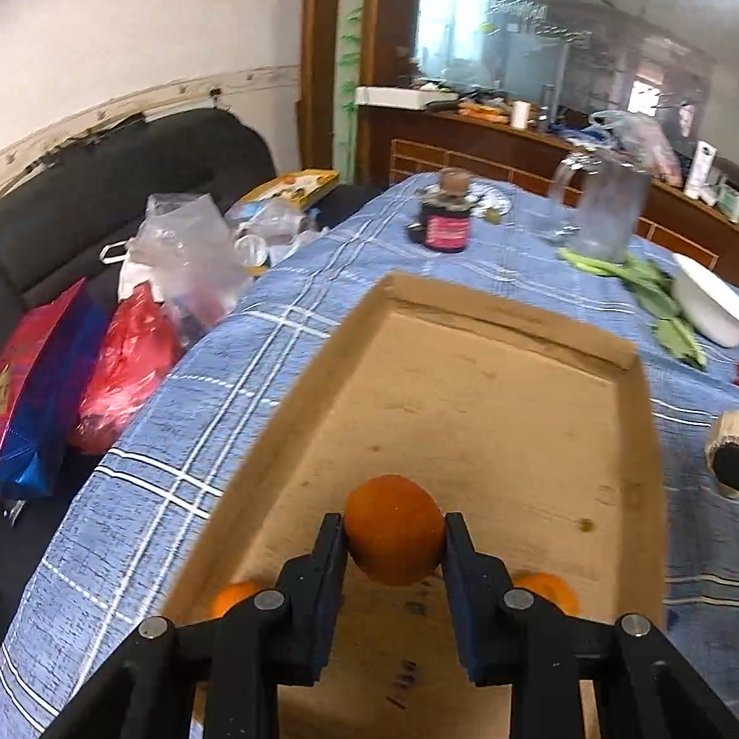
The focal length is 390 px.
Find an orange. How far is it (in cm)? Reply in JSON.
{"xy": [394, 538], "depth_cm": 10.4}
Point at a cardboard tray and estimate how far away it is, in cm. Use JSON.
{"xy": [498, 401], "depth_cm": 25.3}
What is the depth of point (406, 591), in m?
0.172
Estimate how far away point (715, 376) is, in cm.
30.4
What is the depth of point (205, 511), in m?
0.186
